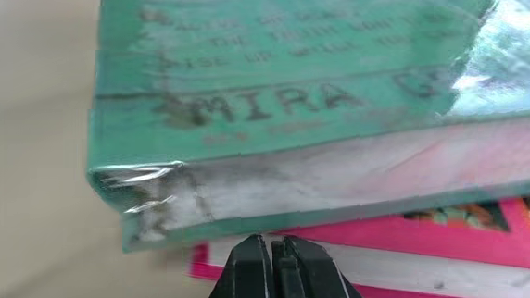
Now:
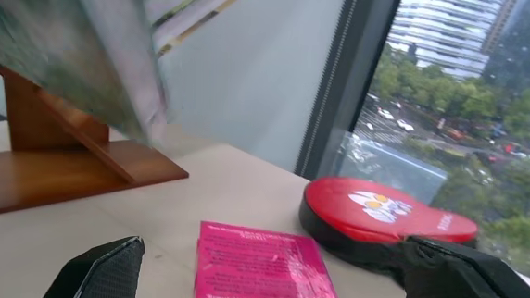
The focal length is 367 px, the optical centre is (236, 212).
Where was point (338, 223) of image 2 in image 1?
out of view
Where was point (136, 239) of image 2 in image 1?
on the gripper
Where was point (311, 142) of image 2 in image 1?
out of view
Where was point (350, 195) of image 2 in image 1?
out of view
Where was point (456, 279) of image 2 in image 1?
on the gripper
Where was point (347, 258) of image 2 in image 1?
out of view
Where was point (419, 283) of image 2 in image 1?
on the gripper
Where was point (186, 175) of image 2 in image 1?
out of view
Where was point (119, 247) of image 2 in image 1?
on the gripper
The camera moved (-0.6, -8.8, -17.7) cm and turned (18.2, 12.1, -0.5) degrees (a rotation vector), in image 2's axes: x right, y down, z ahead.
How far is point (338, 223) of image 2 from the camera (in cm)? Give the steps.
Match in image 1: out of view, so can't triangulate
Depth ≈ 44.3 cm
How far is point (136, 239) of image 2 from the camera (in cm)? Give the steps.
Match in image 1: it moves with the camera, so can't triangulate
Depth ≈ 9.9 cm
